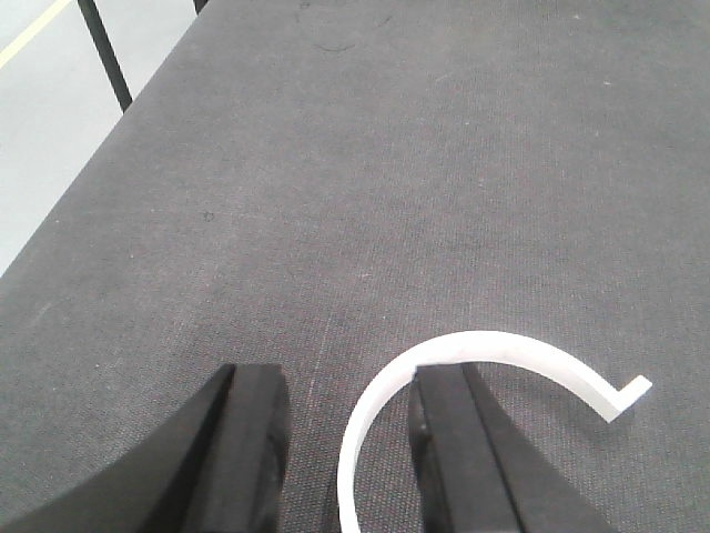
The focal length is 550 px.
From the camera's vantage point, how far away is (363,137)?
1.562 feet

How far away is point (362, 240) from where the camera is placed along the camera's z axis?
396mm

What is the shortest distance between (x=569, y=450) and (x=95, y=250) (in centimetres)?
33.8

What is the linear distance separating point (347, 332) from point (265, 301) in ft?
0.199

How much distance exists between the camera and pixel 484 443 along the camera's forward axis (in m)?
0.081

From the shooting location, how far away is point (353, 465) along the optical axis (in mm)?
271

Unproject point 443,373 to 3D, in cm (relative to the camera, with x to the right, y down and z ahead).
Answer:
(1.8, 2.4, 9.9)

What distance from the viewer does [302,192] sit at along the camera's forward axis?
43.3 cm

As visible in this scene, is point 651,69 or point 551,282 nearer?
point 551,282

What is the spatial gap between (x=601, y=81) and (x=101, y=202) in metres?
0.458

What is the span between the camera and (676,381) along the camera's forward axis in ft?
1.039

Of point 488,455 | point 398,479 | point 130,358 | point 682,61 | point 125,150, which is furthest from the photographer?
point 682,61

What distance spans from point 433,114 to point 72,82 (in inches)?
69.83

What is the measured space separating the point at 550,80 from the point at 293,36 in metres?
0.271

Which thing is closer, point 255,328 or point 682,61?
point 255,328

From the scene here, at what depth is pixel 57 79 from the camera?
191.6 cm

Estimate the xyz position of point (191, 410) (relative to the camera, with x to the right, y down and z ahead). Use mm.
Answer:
(-24, 28, 90)

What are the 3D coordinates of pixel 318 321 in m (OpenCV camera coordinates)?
(-0.014, 0.052, 0.353)

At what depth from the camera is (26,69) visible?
2.020 metres

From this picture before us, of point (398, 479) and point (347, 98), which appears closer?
point (398, 479)

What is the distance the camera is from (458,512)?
6.8 cm

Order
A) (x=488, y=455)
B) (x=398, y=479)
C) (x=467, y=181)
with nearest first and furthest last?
(x=488, y=455) < (x=398, y=479) < (x=467, y=181)

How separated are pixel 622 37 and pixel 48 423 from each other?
61.1cm
